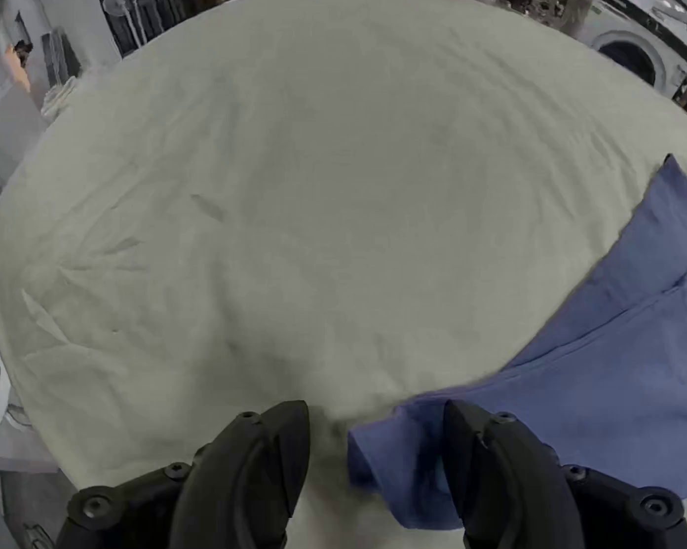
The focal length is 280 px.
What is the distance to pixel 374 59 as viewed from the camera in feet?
0.73

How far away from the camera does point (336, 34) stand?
9.92 inches

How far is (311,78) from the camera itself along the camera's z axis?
0.702ft

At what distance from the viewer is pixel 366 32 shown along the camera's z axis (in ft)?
0.84

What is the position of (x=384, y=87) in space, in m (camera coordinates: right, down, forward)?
(0.031, -0.160, 0.204)

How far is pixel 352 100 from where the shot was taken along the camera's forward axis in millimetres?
201

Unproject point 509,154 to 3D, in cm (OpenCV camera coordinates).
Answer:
(12.1, -9.1, 17.2)

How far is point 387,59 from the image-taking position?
8.79 inches

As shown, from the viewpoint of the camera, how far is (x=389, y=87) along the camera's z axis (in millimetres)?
204

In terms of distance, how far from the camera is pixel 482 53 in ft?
0.79

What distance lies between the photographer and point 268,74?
22.3cm
